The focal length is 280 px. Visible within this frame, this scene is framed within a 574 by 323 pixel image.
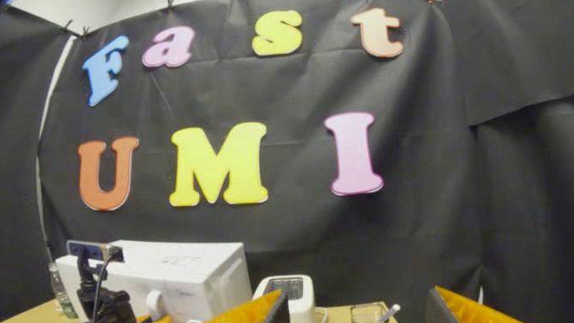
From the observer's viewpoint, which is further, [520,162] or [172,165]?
[172,165]

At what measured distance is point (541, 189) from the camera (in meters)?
0.482

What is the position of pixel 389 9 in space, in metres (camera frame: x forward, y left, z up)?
(0.988, -0.397, 0.773)

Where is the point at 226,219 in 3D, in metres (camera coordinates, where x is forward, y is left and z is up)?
(0.895, 0.209, -0.213)

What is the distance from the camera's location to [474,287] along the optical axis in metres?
0.718

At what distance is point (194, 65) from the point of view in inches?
39.59

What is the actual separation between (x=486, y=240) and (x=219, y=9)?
1.498 metres

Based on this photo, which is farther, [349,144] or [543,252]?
[349,144]

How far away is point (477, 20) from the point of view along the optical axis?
27.72 inches

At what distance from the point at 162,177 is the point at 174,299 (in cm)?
60.9

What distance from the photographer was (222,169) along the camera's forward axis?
3.048 ft

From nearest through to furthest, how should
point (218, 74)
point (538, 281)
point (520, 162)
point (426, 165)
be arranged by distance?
point (538, 281) → point (520, 162) → point (426, 165) → point (218, 74)

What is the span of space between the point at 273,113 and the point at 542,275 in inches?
40.29

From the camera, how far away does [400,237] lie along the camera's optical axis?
81.1 cm

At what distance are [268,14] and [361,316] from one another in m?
1.251

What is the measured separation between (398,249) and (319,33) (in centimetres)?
97.0

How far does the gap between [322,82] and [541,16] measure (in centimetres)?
78.0

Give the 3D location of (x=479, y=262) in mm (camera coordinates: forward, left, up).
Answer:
(733, -660, -401)

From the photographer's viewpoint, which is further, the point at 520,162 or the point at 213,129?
the point at 213,129

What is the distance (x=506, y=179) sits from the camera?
63.2cm

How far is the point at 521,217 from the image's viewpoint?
0.550 m

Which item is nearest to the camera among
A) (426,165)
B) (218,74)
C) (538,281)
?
(538,281)

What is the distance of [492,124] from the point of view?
0.699 meters
